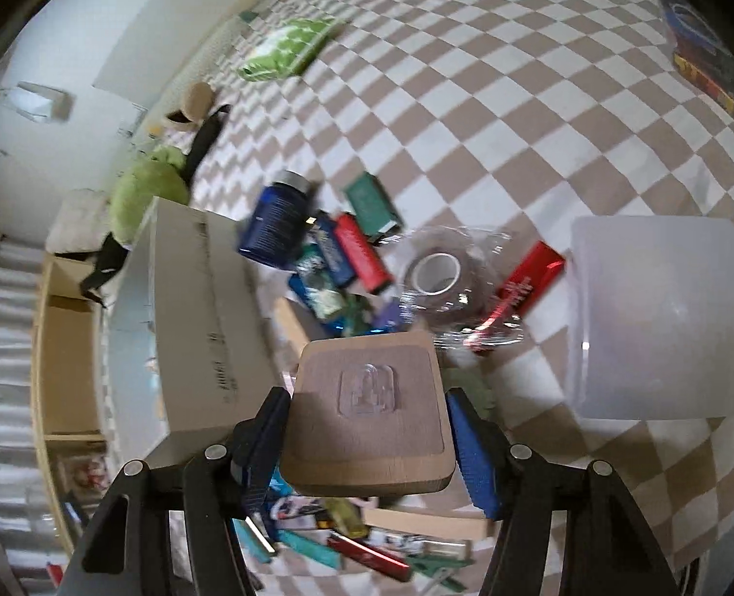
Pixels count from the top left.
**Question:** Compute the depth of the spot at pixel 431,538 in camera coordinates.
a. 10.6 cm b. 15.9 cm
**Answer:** b

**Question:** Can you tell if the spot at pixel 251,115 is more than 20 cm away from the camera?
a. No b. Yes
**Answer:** b

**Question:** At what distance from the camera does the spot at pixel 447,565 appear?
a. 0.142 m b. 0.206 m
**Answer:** a

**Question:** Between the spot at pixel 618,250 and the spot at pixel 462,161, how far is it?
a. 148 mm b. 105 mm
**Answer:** a

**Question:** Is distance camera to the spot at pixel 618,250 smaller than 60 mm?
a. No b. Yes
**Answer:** a

